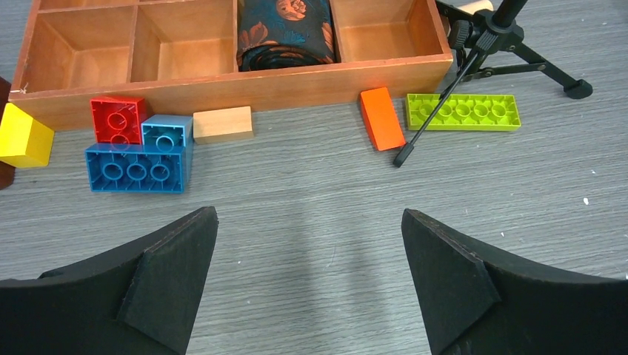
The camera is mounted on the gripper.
What's the spatial distance between the spot at pixel <217, 32> and the spot at pixel <178, 316>? I need it in mm. Digits only.

279

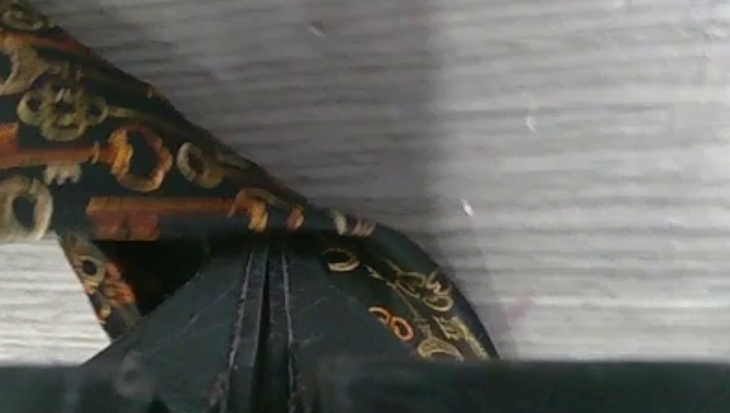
What's the spatial distance between the spot at pixel <434, 352> and the spot at pixel <566, 108>? I need it in mm. Digits only.

48

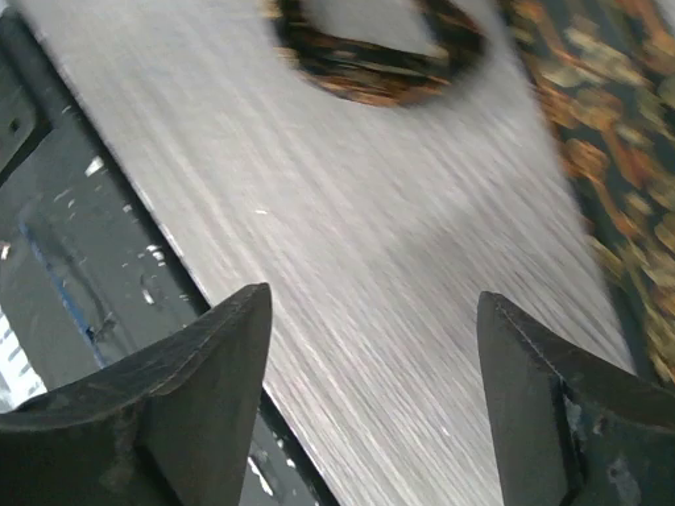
What's the spatial distance between the spot at pixel <653, 206> and the spot at pixel <367, 468>? I need it in mm. Digits only.

146

